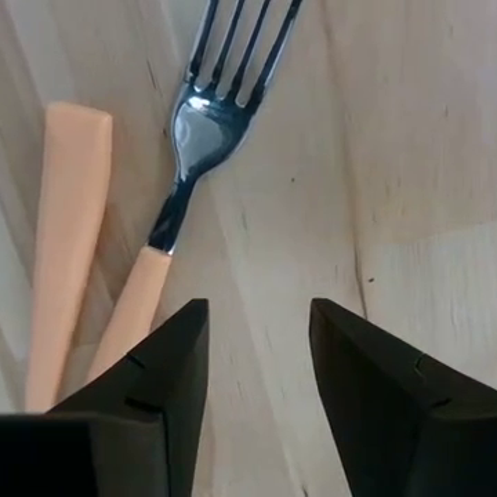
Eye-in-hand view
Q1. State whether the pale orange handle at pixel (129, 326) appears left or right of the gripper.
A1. left

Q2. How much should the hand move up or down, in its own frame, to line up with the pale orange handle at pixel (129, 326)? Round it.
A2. 2 centimeters down

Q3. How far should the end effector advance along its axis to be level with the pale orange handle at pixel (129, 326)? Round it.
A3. about 4 centimeters

